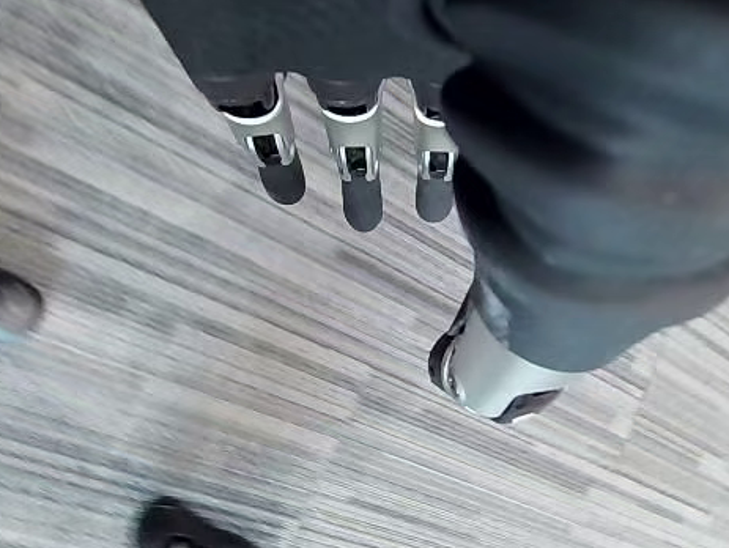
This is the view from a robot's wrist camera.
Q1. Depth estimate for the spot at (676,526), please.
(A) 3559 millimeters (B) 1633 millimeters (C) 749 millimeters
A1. (C) 749 millimeters

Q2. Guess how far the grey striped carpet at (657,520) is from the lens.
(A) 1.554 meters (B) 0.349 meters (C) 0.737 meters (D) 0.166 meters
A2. (C) 0.737 meters

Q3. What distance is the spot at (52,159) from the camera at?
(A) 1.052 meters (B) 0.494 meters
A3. (B) 0.494 meters

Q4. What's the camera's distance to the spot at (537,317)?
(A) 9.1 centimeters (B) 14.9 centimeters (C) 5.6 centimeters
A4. (A) 9.1 centimeters

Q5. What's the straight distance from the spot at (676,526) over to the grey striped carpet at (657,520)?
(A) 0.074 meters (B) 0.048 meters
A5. (B) 0.048 meters

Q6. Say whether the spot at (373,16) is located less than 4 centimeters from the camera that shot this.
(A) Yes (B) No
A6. (B) No

